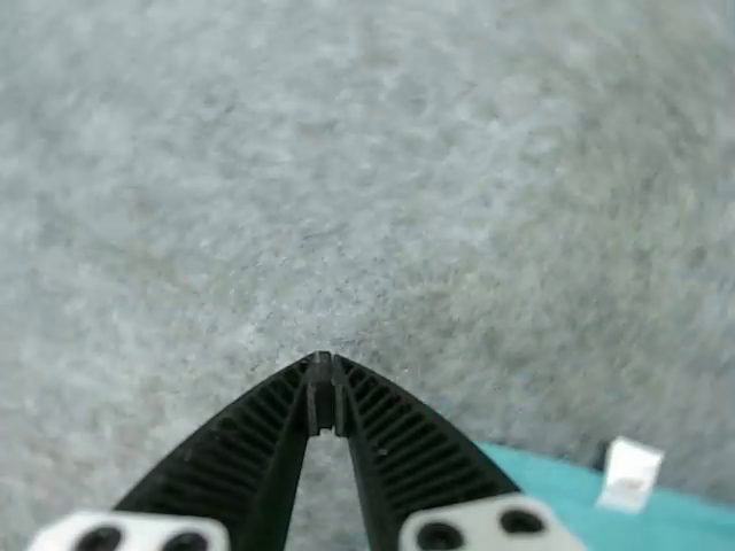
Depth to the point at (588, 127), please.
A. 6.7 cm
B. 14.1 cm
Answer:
B.
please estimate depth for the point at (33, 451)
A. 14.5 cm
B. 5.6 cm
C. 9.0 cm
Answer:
A.
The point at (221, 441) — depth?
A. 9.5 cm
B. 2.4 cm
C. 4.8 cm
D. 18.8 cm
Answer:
A.
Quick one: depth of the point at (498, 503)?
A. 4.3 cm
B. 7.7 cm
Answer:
B.
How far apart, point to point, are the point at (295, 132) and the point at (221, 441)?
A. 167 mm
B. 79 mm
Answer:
B.
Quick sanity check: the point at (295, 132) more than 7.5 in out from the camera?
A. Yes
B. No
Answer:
B.
